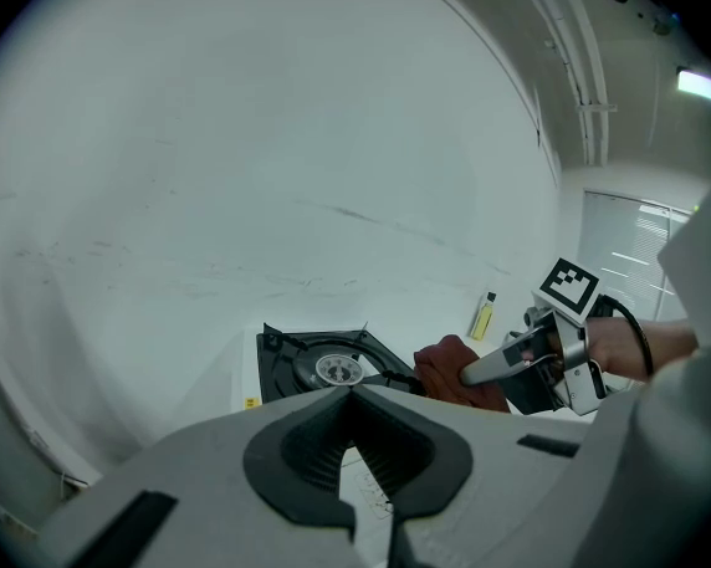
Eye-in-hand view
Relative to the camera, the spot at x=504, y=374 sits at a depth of 16 cm.
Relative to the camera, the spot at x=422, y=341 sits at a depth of 57 cm.
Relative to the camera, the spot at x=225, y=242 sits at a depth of 26 cm.
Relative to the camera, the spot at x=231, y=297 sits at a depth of 28 cm.
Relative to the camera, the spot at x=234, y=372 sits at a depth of 30 cm.
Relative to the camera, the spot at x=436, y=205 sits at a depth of 45 cm.
